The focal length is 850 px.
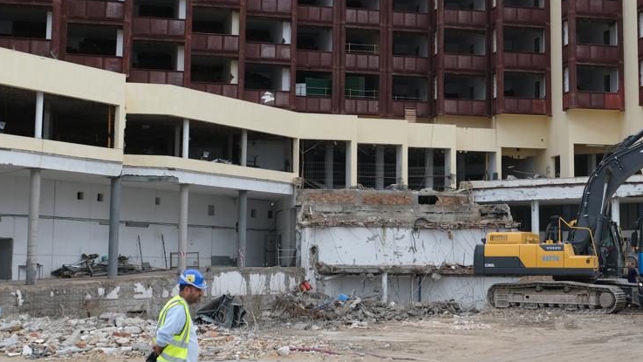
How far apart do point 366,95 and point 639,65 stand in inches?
720

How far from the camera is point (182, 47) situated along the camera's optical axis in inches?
2040

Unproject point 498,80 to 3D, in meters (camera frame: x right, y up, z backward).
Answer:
(11.46, 6.50, -54.19)

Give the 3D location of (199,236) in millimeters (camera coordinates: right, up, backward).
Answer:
(-6554, -3015, -46487)

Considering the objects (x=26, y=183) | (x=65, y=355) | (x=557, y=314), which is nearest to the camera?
(x=65, y=355)

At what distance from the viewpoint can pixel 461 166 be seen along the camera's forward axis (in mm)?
56925

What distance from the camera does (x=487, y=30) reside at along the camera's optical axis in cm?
5770

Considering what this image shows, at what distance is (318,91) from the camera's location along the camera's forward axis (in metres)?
58.0

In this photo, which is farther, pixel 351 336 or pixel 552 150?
pixel 552 150

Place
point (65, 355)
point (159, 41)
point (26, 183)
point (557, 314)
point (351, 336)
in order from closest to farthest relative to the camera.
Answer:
point (65, 355), point (351, 336), point (557, 314), point (26, 183), point (159, 41)

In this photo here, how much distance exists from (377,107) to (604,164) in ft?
99.6

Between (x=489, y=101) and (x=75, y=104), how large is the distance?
28918 millimetres

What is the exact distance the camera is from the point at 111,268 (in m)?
36.1

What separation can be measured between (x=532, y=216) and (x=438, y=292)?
1306cm

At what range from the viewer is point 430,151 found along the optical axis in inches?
2123

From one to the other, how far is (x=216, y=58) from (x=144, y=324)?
110ft

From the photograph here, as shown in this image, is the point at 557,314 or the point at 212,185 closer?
the point at 557,314

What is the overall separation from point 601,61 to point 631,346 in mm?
34603

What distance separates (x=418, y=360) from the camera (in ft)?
62.4

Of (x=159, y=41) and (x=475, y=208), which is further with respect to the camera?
(x=159, y=41)

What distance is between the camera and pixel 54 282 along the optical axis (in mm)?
33005

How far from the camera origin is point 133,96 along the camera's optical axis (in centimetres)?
4013

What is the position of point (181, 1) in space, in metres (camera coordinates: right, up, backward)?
(-8.42, 10.91, -52.30)
